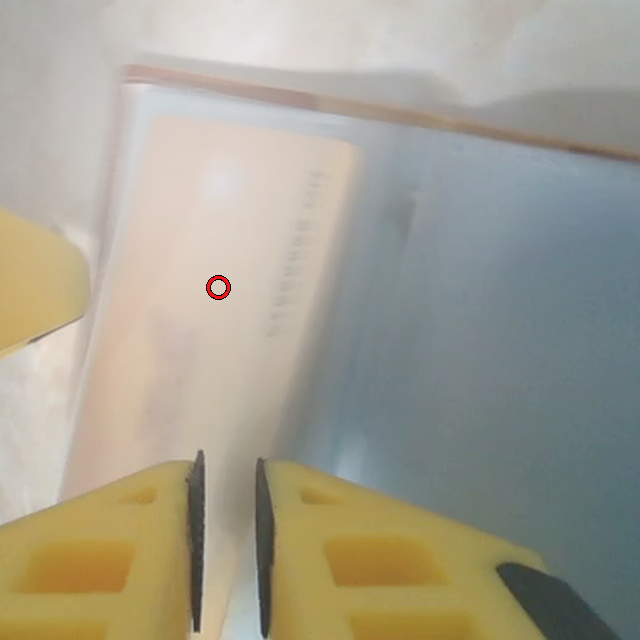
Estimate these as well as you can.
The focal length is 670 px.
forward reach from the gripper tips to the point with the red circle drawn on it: 31 mm.
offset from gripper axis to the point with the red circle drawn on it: Left by 2 mm and up by 16 mm.
